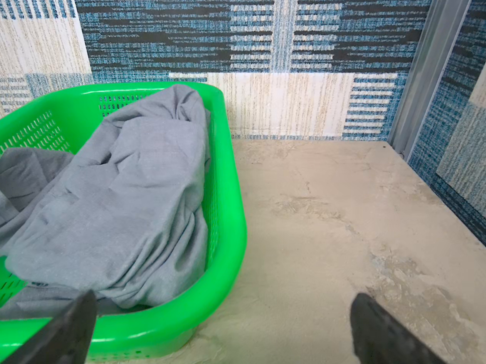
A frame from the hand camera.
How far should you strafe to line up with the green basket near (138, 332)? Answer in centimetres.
left by 3.8 cm

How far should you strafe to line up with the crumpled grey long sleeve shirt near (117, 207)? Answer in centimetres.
left by 10.1 cm

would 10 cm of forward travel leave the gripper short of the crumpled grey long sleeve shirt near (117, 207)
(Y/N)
Y

